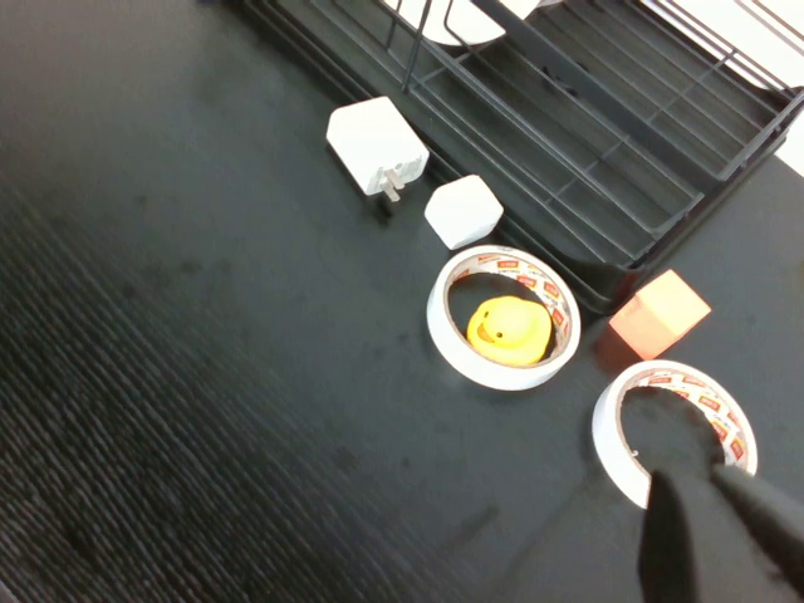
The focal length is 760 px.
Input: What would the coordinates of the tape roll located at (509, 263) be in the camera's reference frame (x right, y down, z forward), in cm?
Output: (7.0, -3.5, 48.5)
